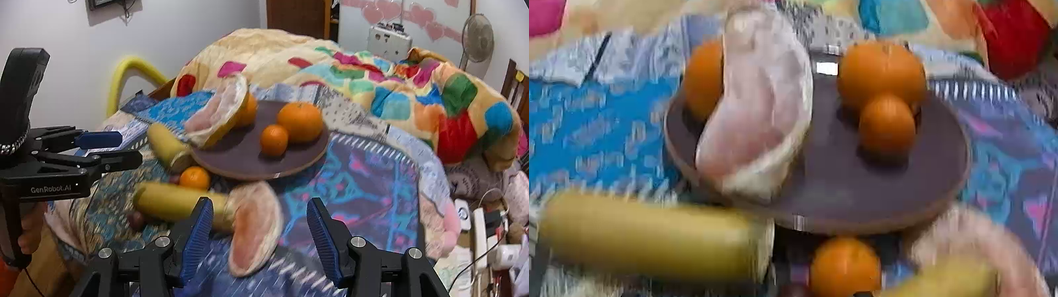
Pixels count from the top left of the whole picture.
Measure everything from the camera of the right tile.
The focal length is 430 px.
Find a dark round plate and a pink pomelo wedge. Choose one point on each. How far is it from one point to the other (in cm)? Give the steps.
Dark round plate: at (922, 190), depth ≈ 23.2 cm
Pink pomelo wedge: at (758, 107), depth ≈ 21.7 cm
Offset across the image ≈ 10.4 cm
Depth offset = 23.2 - 21.7 = 1.5 cm
Straight-line distance = √(offset across the image² + depth offset²) = √(10.4² + 1.5²) = 10.5 cm
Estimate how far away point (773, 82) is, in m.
0.219
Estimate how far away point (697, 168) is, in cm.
23.0
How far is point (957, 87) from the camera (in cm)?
33.6
